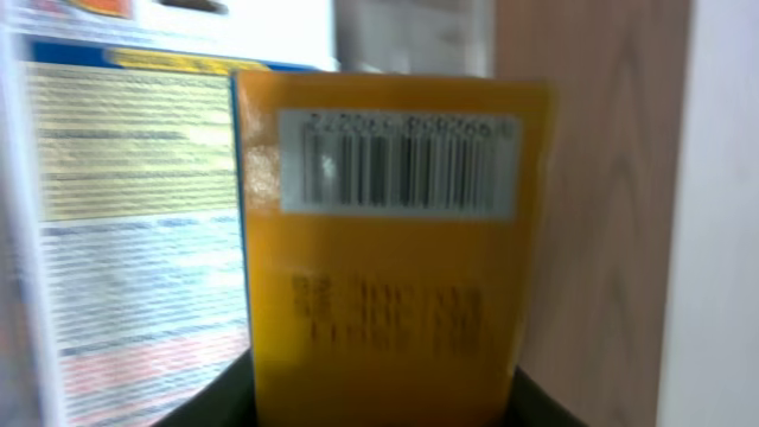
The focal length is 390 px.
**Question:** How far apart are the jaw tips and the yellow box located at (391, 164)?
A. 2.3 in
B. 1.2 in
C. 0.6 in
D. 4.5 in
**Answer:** A. 2.3 in

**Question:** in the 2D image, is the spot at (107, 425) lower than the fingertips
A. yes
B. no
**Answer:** A. yes

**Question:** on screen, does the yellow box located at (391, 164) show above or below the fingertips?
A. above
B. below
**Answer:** A. above

